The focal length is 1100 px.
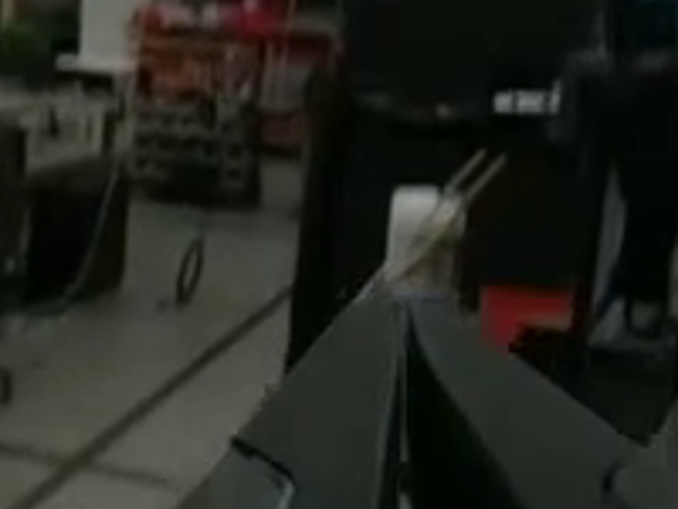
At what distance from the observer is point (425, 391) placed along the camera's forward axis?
3.54 inches

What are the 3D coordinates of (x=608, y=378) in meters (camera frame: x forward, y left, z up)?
(0.975, -0.232, -0.106)

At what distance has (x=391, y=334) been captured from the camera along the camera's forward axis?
0.10 metres

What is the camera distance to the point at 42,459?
9.095 ft

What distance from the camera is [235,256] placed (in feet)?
13.91

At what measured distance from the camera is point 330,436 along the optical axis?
3.02 inches

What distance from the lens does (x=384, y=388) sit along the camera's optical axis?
0.281ft

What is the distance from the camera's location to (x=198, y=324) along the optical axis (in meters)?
3.64

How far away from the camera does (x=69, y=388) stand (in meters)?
3.14

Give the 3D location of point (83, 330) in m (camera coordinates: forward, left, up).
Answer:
(3.519, 0.824, -0.239)

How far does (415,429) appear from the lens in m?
0.09
